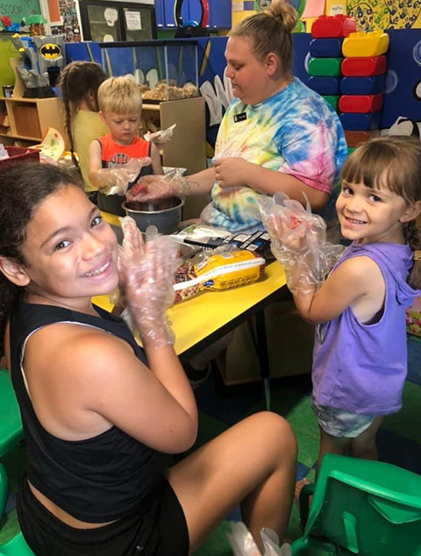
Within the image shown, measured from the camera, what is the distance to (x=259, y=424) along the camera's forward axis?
1.03 metres

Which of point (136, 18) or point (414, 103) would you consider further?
point (136, 18)

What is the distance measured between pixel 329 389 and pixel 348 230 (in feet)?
1.37

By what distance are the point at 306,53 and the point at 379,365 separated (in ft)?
7.33

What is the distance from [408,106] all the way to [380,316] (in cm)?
185

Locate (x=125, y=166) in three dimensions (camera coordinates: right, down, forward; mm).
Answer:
(-348, -459, 1842)

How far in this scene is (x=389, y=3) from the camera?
140 inches

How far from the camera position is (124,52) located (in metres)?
3.07

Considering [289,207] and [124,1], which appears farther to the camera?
[124,1]

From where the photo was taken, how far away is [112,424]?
2.47ft

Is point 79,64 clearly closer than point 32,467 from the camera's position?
No

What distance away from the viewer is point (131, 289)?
974mm

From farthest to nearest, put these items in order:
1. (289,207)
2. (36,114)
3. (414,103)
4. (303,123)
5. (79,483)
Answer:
(36,114), (414,103), (303,123), (289,207), (79,483)

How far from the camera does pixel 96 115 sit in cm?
250

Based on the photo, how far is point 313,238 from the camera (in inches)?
47.4

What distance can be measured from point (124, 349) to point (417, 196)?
0.74 m

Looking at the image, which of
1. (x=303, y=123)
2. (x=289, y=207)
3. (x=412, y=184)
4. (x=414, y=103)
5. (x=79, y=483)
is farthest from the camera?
(x=414, y=103)

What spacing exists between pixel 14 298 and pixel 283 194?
2.64ft

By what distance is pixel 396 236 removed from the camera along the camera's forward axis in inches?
42.9

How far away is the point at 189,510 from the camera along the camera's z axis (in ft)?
2.95

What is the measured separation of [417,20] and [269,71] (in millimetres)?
2738

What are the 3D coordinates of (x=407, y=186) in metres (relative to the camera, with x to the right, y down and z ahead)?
(0.44, -0.21, 1.01)

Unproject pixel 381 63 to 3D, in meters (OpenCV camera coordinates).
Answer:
(0.91, -1.14, 2.38)
